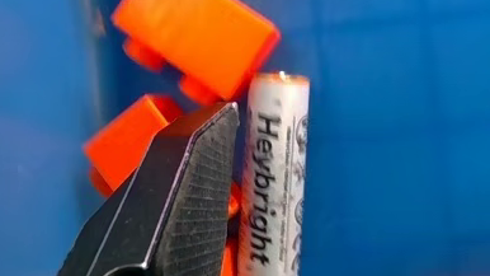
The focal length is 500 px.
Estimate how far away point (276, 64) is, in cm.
12.9
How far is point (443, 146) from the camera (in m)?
0.129
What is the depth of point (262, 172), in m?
0.117
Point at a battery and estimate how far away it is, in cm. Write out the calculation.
Location: (274, 148)
Edge pixels: (243, 181), (302, 185)
Apparent size = √((302 − 243)² + (185 − 181)²) = 59 px
True size ≈ 1.4 cm
Depth = focal length × true size ÷ apparent size = 500 × 1.4 ÷ 59 = 11.9 cm
